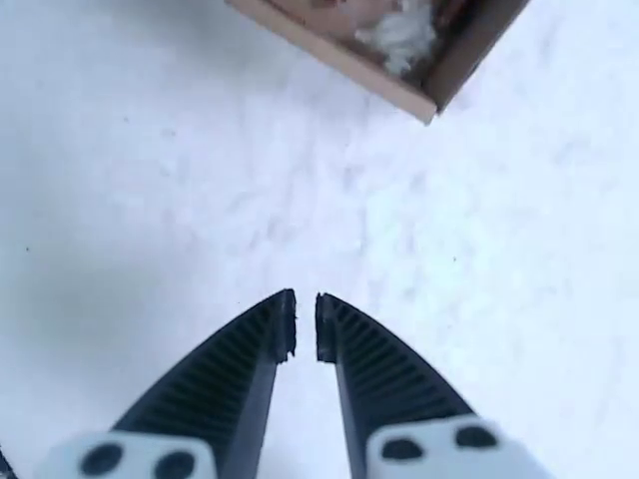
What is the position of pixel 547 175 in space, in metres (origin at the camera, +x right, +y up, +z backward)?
(0.091, 0.027, -0.188)

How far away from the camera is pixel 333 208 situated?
0.194 m

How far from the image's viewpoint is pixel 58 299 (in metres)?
0.216

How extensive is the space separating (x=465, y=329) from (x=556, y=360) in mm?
50

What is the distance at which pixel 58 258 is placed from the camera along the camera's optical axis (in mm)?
208

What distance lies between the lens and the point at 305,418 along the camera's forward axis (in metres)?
0.243

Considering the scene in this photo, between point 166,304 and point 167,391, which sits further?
point 166,304

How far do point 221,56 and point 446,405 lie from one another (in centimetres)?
14.6

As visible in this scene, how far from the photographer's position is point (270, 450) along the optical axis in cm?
25.2

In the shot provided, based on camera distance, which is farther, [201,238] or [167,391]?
[201,238]

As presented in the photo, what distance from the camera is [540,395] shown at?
0.763 ft

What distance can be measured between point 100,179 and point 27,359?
112mm

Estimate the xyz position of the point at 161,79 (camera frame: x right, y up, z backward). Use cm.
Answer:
(-6.5, 6.3, -17.6)

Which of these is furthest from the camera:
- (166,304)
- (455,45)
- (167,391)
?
(166,304)

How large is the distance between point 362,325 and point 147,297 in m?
0.135

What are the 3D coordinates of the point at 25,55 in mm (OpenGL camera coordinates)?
(-119, 72, -176)

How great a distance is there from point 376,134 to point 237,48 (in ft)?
0.205

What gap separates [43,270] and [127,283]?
3.9 cm

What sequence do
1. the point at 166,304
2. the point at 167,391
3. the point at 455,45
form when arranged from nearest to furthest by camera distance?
the point at 167,391 → the point at 455,45 → the point at 166,304

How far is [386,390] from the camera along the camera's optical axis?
94 mm

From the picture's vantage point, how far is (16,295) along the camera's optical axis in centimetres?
21.6

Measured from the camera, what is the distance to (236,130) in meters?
0.182

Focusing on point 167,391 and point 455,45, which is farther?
point 455,45
